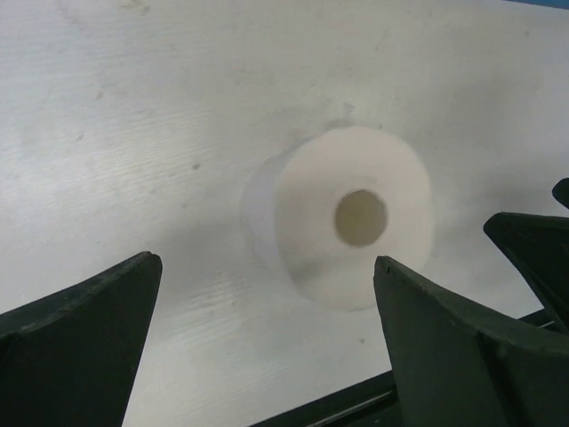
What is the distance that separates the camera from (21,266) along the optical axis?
27.2 cm

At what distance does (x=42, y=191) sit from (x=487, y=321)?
0.29 m

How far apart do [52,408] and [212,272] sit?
23.1 centimetres

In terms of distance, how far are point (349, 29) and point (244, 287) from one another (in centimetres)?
23.8

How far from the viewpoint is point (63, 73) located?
275 mm

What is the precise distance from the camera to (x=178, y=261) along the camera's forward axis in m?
0.30

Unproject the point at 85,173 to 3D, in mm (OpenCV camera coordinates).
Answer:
(-147, -29, 282)

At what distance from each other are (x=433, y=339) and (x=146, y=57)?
0.28 m

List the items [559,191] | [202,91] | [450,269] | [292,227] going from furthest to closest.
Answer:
[450,269], [202,91], [559,191], [292,227]

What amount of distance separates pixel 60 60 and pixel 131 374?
24.9cm

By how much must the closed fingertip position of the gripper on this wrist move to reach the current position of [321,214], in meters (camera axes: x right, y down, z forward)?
(0.029, -0.018, 0.077)

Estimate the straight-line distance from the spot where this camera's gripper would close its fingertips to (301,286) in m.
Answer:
0.08

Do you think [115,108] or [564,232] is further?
[115,108]

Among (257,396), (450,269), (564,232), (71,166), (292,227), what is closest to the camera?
(564,232)

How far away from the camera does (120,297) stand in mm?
113

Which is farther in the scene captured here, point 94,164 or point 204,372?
point 204,372

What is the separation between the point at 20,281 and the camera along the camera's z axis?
0.27 m

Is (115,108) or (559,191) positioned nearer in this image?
(559,191)

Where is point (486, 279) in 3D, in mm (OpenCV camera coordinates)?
(202, 66, 385)

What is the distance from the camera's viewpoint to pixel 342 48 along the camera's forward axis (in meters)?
0.33

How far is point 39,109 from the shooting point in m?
0.27

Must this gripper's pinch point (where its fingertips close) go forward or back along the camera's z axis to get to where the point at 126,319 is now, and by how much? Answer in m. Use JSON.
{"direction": "back", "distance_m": 0.031}

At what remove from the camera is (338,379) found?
344 millimetres

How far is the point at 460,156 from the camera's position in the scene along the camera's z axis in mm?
370

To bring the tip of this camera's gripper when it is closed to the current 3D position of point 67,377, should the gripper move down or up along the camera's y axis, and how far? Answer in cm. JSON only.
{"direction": "down", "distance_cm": 1.8}

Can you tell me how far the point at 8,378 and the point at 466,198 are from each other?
38.4cm

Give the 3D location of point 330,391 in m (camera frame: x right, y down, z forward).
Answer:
(0.041, 0.160, 0.343)
